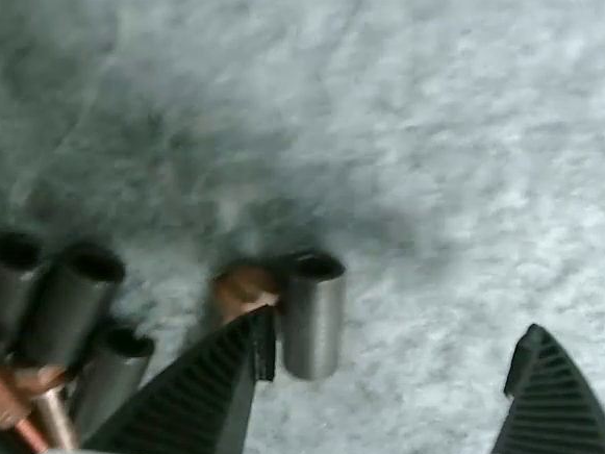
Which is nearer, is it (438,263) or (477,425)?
(438,263)

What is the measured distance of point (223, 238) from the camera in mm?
131

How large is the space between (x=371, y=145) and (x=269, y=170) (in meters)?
0.027

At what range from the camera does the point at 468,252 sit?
5.00 inches

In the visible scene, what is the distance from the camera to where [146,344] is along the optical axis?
0.462 ft

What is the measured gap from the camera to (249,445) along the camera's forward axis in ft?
0.520

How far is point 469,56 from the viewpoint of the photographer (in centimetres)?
10.8

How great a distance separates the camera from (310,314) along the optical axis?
0.129m

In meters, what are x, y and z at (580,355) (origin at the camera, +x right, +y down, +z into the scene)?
(0.083, 0.038, 0.139)

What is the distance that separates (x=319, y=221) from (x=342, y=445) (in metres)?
0.081

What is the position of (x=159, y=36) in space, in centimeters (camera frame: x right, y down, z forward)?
(-3.4, -4.5, 11.3)

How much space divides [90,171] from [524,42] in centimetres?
11.2

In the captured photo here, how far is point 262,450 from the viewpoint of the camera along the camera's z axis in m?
0.159

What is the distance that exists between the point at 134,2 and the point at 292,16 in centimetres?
3.7

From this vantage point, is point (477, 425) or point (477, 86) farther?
point (477, 425)

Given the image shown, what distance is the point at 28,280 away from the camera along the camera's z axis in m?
0.125

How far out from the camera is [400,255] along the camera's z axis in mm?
128

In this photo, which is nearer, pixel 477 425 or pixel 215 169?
pixel 215 169

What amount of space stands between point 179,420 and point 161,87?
7.7 cm

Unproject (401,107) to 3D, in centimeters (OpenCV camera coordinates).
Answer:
(2.4, -2.9, 11.3)
